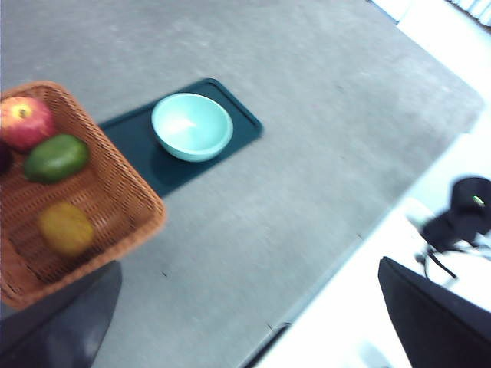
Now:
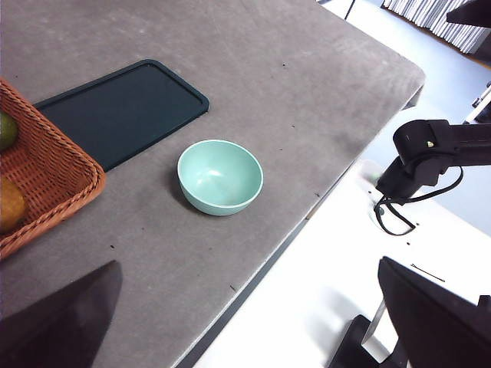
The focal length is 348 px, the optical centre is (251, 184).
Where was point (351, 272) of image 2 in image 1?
[385, 322]
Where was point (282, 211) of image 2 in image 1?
[323, 251]
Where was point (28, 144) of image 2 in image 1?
[96, 167]
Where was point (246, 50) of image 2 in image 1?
[304, 68]
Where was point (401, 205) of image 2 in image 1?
[443, 253]
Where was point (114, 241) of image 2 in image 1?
[167, 269]
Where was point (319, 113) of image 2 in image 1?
[370, 145]
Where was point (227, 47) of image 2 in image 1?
[285, 65]
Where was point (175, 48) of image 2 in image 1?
[234, 65]
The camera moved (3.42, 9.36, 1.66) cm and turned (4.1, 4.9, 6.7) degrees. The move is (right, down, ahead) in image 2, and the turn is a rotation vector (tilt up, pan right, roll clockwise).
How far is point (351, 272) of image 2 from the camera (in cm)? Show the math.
In image 1: (385, 322)
Lens distortion: small
With the camera's turn undone = (385, 322) rotated by (-4.1, -4.9, -6.7) degrees = (372, 332)
Shift in y = 332 - 272 = 60 px
Pixels from centre = 332 - 184 = 148 px
Depth = (focal length × move down - pixels from centre × move ahead) / shift = (348 × 9.36 - 148 × 1.66) / 60 = (3257.28 - 245.68) / 60 = 3011.6 / 60 = 50.2 cm
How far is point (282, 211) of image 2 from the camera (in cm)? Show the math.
In image 1: (323, 251)
Lens distortion: small
With the camera's turn undone = (323, 251) rotated by (-4.1, -4.9, -6.7) degrees = (302, 269)
Shift in y = 269 - 211 = 58 px
Pixels from centre = 269 - 184 = 85 px
Depth = (focal length × move down - pixels from centre × move ahead) / shift = (348 × 9.36 - 85 × 1.66) / 58 = (3257.28 - 141.1) / 58 = 3116.18 / 58 = 53.7 cm
